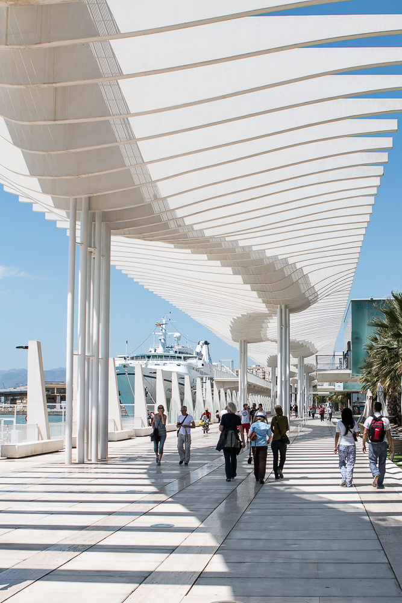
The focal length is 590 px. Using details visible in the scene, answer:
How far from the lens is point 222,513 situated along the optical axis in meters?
7.99

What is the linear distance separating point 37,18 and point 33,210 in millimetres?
11143

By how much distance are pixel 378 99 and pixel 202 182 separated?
481 centimetres

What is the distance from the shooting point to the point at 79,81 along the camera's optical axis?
9.77 meters

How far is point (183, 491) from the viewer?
32.4ft

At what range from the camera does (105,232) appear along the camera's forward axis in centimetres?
1645

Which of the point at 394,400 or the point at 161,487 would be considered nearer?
the point at 161,487

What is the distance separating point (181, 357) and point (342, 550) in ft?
186

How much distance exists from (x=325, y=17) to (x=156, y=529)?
8003 millimetres

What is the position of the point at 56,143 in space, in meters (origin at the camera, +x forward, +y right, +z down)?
(12.35, -3.03, -3.30)

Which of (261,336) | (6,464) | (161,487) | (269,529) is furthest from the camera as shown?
(261,336)

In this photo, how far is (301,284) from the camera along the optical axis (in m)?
29.2

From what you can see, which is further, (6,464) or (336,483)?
(6,464)

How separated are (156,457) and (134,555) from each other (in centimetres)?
940

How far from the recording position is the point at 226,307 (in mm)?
36812

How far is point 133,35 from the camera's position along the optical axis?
327 inches

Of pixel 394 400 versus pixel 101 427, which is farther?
pixel 394 400

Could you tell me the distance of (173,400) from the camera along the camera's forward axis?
104 ft

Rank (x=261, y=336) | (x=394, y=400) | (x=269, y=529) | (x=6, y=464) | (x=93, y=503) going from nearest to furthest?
(x=269, y=529), (x=93, y=503), (x=6, y=464), (x=394, y=400), (x=261, y=336)

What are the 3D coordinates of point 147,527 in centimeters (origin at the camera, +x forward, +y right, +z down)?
(705, -64, 270)

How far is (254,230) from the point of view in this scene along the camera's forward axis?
67.3 ft

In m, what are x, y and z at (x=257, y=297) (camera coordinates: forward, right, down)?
(31.31, 2.98, -0.21)

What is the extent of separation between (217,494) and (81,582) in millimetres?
4969
